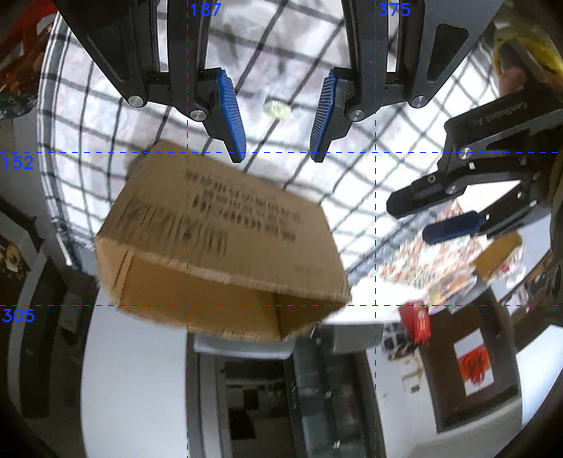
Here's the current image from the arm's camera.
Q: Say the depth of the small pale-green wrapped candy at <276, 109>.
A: approximately 0.204m
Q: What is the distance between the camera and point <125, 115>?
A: approximately 0.184m
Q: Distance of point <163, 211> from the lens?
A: approximately 0.147m
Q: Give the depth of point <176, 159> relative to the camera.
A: approximately 0.200m
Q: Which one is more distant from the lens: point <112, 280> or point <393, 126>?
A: point <393, 126>
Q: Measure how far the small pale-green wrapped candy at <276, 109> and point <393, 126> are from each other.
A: approximately 0.151m
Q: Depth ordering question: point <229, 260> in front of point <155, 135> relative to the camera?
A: yes
